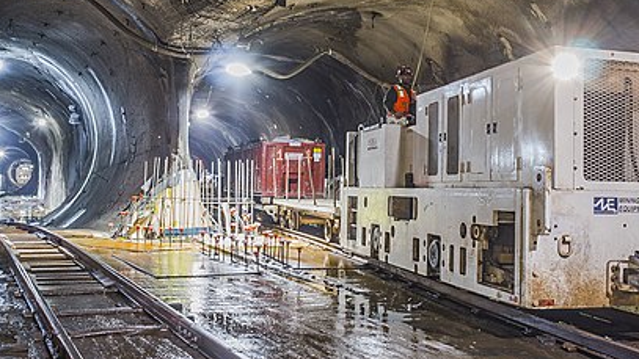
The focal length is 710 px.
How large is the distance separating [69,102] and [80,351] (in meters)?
20.6

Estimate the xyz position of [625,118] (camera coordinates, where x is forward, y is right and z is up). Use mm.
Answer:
(6113, 2694, 539)

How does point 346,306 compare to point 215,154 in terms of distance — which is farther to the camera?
point 215,154

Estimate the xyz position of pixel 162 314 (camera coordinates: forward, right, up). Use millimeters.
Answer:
(6838, -1458, -1258)

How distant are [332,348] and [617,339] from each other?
2469 millimetres

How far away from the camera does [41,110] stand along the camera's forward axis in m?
29.5

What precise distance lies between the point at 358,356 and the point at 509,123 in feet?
8.55

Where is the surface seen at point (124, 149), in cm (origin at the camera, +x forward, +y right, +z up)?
(1867, -497, 78)

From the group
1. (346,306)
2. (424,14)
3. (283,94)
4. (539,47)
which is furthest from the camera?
(283,94)

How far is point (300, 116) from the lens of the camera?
927 inches

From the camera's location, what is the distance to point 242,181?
23.7 metres

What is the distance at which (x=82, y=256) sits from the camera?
11.4m

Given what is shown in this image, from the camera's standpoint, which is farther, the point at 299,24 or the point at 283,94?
the point at 283,94

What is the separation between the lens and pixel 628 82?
20.1 ft

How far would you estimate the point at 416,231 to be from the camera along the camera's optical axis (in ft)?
26.3

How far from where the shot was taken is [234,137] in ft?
96.4

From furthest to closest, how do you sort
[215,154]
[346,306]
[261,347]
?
[215,154]
[346,306]
[261,347]

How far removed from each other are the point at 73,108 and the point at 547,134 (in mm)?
21742

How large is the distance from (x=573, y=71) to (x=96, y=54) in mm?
14159

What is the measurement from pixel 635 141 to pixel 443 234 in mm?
2131

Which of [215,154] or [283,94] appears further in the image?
[215,154]

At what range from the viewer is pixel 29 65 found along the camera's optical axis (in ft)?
72.3

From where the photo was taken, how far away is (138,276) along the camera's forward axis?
9.78 m
